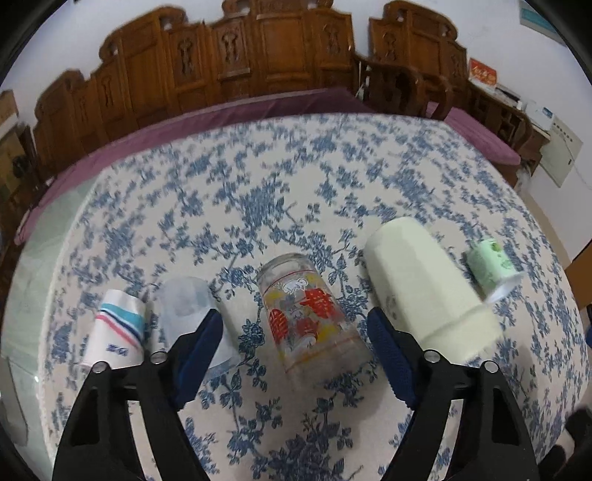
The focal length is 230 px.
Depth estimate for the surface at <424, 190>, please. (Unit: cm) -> 30.9 centimeters, roughly.
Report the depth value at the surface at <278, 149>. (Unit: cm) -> The surface at <278, 149> sits about 37.8 centimeters away.
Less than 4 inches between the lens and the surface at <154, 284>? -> No
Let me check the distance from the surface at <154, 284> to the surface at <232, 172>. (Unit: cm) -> Roughly 21.0 centimeters in a straight line.
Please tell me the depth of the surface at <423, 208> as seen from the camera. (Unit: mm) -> The depth is 285 millimeters.
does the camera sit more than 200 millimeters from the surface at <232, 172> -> Yes
